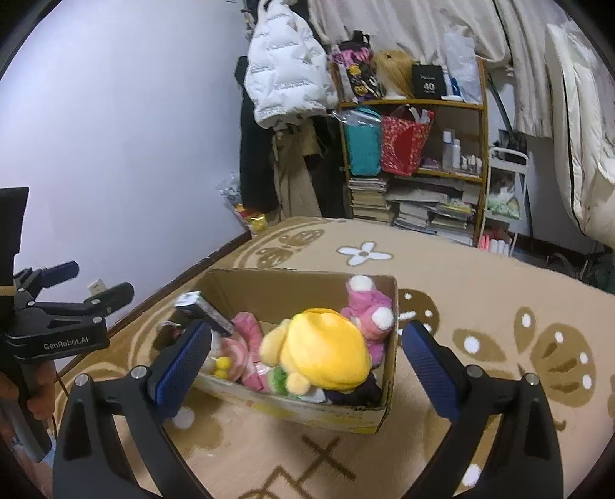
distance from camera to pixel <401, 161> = 35in.
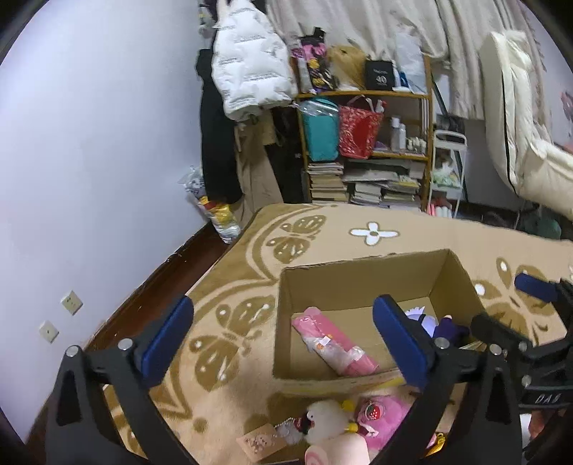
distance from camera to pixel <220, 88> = 28in.
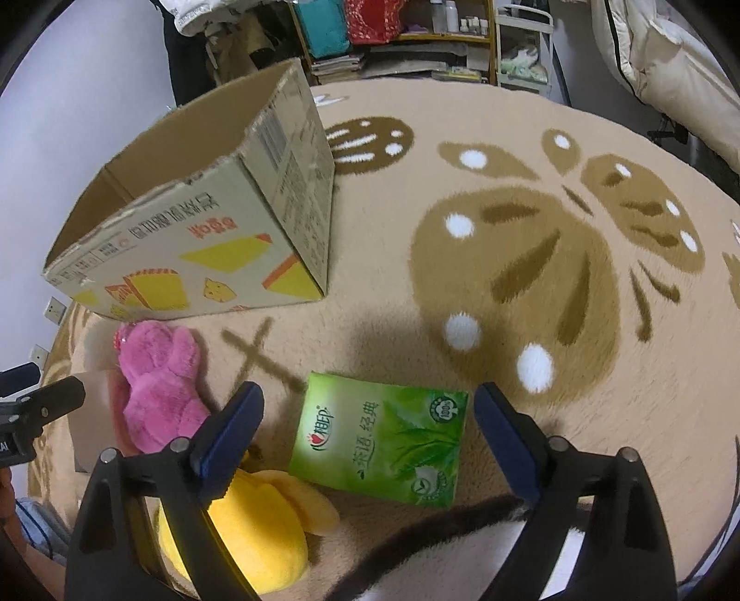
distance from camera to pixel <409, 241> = 7in.
